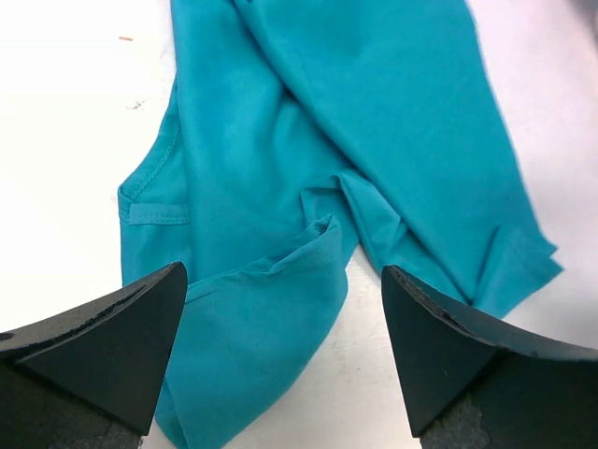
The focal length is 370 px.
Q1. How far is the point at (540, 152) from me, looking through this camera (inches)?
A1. Looks like 15.3 inches.

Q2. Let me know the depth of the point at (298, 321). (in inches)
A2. Roughly 9.4 inches from the viewpoint.

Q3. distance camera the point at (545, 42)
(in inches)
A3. Estimated at 17.6 inches.

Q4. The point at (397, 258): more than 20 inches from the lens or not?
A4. no

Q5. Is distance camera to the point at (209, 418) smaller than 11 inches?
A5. yes

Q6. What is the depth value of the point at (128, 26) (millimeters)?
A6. About 277 millimeters.

